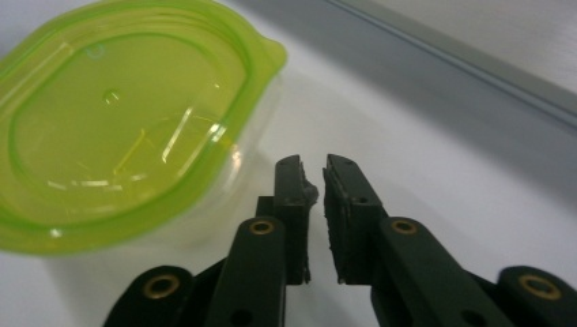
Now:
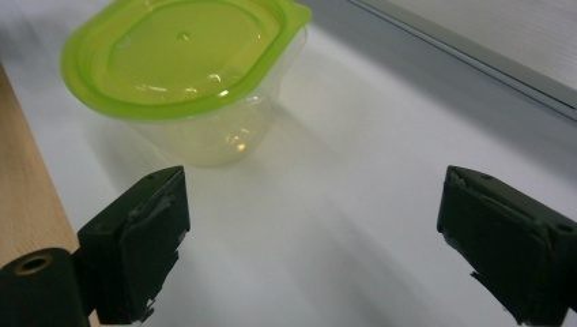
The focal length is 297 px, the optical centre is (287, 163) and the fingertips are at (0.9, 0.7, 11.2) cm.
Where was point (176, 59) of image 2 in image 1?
[108, 130]
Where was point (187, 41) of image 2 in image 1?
[118, 102]
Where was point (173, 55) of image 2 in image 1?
[104, 123]
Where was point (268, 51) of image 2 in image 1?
[231, 111]
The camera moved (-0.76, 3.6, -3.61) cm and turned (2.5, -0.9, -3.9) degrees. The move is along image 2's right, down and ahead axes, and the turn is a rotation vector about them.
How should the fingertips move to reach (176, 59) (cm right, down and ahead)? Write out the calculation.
Same point in image 1: (108, 130)
Lens distortion: small
Without the rotation = (108, 130) rotated by (-2.5, 0.9, 3.9) degrees = (117, 132)
Shift in y = 132 − 59 = 73 px
Pixels from centre = 132 − 163 = -31 px
Depth = (focal length × move down − pixels from centre × move ahead) ÷ shift = (297 × 3.6 − (-31) × (-3.61)) ÷ 73 = (1069.2 − 111.91) ÷ 73 = 957.29 ÷ 73 = 13.1 cm
Right of the camera = (x − centre x) × depth ÷ focal length = (176 − 287) × 13.1 ÷ 297 = -4.9 cm
Down from the camera = (y − centre y) × depth ÷ focal length = (59 − 163) × 13.1 ÷ 297 = -4.6 cm
From the fingertips = (right, down, depth) − fingertips = (-4.9, -4.6, 13.1) − (0.9, 0.7, 11.2) = (-5.8, -5.3, 1.9) cm
Between the fingers? no
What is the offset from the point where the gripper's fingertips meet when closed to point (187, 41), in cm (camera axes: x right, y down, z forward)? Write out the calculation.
Same point in image 1: (118, 102)
Lens distortion: small
Without the rotation = (118, 102) rotated by (-2.5, 0.9, 3.9) degrees = (130, 105)
Shift in y = 105 − 41 = 64 px
Pixels from centre = 105 − 163 = -58 px
Depth = (focal length × move down − pixels from centre × move ahead) ÷ shift = (297 × 3.6 − (-58) × (-3.61)) ÷ 64 = (1069.2 − 209.38) ÷ 64 = 859.82 ÷ 64 = 13.4 cm
Right of the camera = (x − centre x) × depth ÷ focal length = (187 − 287) × 13.4 ÷ 297 = -4.5 cm
Down from the camera = (y − centre y) × depth ÷ focal length = (41 − 163) × 13.4 ÷ 297 = -5.5 cm
From the fingertips = (right, down, depth) − fingertips = (-4.5, -5.5, 13.4) − (0.9, 0.7, 11.2) = (-5.4, -6.2, 2.2) cm
Between the fingers? no
